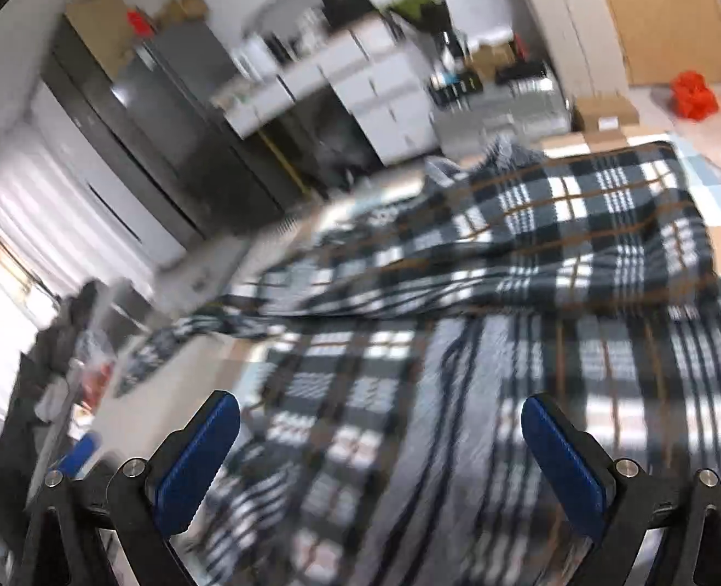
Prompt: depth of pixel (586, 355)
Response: 19.3 cm

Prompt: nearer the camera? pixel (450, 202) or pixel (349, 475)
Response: Pixel (349, 475)

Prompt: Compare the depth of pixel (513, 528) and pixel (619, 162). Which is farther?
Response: Pixel (619, 162)

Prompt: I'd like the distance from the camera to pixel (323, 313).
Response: 34.9 cm

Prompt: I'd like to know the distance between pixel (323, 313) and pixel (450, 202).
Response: 16.8 cm

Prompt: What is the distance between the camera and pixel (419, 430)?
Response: 22.7 cm

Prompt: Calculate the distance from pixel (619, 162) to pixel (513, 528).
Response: 28.5 cm

